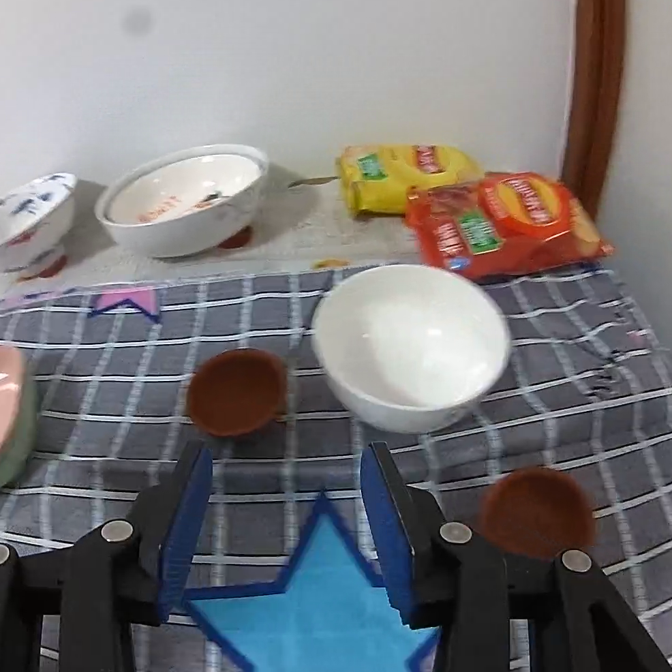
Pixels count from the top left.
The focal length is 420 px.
[request] Which of the two, the red snack bag @ (503, 224) or the brown bowl @ (238, 390), is wider in reality?
[reply] red snack bag
[request] The yellow snack bag @ (378, 178) stays put; if you carried the red snack bag @ (503, 224) there, would you move it right or left across the image?
[reply] left
[request] If the red snack bag @ (503, 224) stays put, which way does the brown bowl @ (238, 390) go to reach it, right or left?
[reply] right
[request] Measured against the white bowl @ (408, 344), does the brown bowl @ (238, 390) sit left or right in the frame?
[reply] left
[request] With respect to the red snack bag @ (503, 224), does the white bowl @ (408, 344) appear down or up in the frame?
[reply] down
[request] If the robot picked up the red snack bag @ (503, 224), which way would it have to carry it in the image to reach the brown bowl @ (238, 390), down or up?
[reply] down
